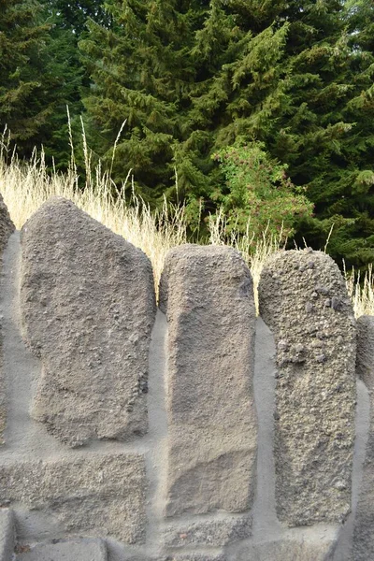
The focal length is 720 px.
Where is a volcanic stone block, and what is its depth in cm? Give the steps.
Pixel: (311, 385)
Opposite edges: (304, 251), (317, 522)
Size in pixels = √((317 − 304)² + (522 − 251)²) = 271 px
Physical size ≈ 59.0 cm
Distance from the camera = focal length × physical size / size in pixels = 720 × 59.0 / 271 = 156.8 cm
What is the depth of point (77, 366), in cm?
152.6
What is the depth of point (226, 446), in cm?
154.1
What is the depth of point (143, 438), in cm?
154.0
